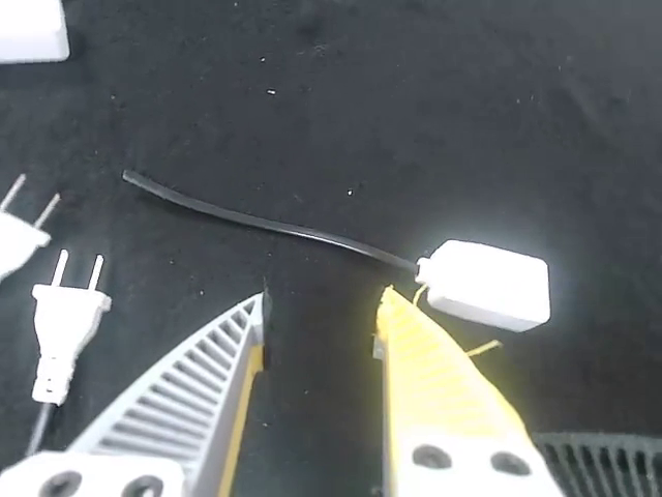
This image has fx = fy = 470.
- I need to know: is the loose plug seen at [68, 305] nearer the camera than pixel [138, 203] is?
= Yes.
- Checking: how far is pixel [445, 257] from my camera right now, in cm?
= 20.8
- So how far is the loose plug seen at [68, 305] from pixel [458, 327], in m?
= 0.160
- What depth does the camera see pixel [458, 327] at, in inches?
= 8.4
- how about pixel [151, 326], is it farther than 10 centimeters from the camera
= Yes.
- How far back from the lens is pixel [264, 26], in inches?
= 10.6
